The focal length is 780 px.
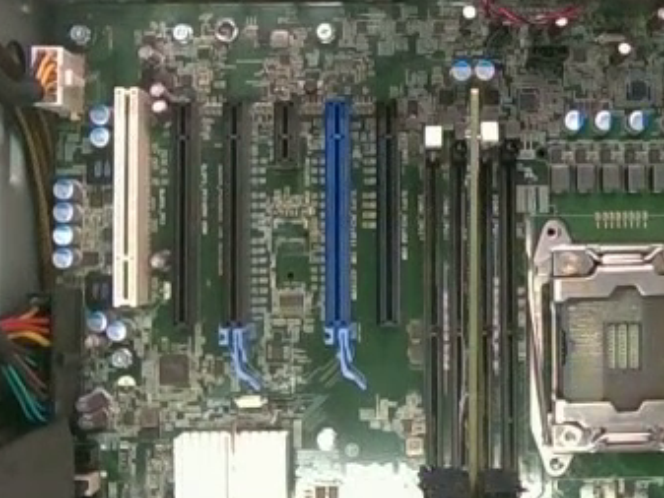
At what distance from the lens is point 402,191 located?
1.034ft

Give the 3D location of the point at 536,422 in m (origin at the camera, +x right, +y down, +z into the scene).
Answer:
(0.083, 0.070, 0.311)

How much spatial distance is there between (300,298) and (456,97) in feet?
0.34

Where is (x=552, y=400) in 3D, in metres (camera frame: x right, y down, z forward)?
(0.089, 0.061, 0.308)

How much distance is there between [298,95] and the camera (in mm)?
320

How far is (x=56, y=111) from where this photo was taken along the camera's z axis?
0.32 metres

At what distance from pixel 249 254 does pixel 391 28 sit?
0.11 m

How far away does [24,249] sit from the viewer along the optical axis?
324mm

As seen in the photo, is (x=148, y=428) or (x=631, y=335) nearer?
(x=631, y=335)

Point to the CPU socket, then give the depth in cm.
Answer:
[621, 347], 30.5 cm

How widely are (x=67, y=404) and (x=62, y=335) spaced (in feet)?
0.09

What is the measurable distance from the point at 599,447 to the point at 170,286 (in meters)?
0.18

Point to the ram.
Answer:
(477, 317)

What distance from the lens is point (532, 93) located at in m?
0.31

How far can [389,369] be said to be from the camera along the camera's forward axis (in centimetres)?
31.8

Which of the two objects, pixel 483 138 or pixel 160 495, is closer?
pixel 483 138

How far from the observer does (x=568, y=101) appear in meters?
0.31

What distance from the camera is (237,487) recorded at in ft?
1.05
